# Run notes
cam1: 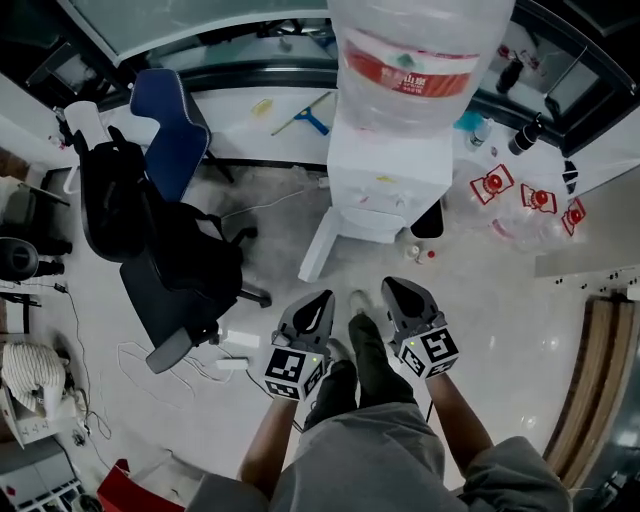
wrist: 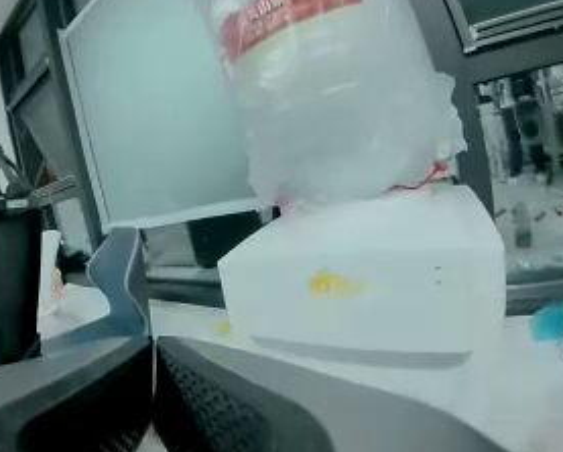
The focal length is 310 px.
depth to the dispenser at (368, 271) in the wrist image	30.5 centimeters
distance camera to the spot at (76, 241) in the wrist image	199.6 centimeters
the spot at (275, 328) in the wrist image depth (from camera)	36.6 centimeters
